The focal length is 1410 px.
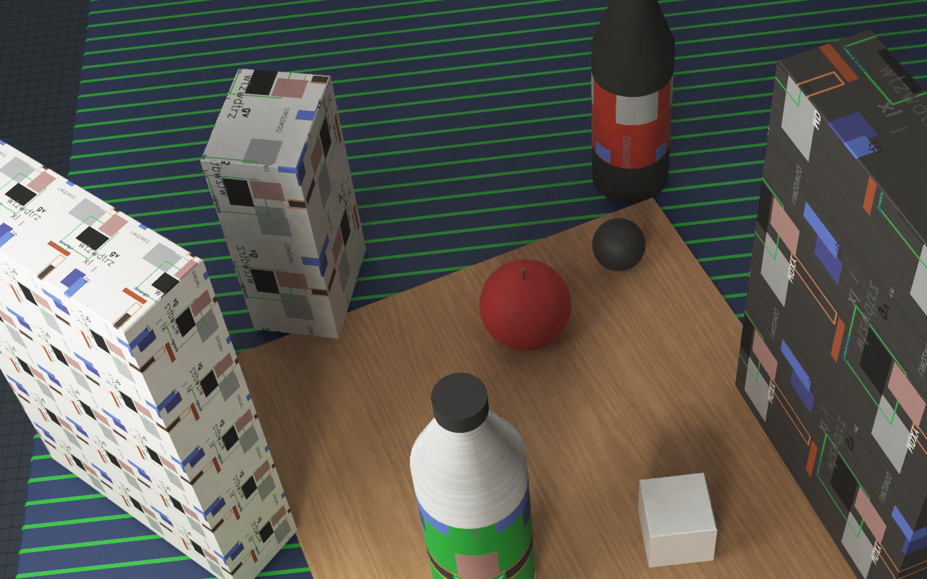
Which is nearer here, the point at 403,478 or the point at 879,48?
the point at 879,48

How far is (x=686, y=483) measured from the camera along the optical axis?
2.936ft

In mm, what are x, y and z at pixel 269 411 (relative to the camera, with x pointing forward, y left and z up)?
(1005, 139, -87)

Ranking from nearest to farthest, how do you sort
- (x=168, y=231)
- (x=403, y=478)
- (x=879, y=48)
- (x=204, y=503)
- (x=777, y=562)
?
(x=879, y=48) → (x=204, y=503) → (x=777, y=562) → (x=403, y=478) → (x=168, y=231)

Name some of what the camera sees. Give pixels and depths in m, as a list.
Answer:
- block (677, 520): 0.879 m
- box (286, 200): 0.924 m

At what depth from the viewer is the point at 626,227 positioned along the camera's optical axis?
1.034 metres

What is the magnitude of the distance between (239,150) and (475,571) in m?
0.308

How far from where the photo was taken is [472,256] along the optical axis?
108.2 centimetres

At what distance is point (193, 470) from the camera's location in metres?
0.802

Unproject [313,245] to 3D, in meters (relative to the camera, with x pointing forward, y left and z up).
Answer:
(0.956, 0.102, 0.030)

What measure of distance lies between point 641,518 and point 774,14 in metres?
0.519

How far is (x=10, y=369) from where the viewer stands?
2.925 ft

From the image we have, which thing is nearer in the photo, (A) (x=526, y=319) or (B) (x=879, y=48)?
(B) (x=879, y=48)

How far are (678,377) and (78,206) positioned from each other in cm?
44.6

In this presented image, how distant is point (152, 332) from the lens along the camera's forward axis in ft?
2.336

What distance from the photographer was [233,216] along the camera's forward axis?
0.948 metres

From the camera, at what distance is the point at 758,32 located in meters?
1.212

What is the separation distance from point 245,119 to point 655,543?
0.381m
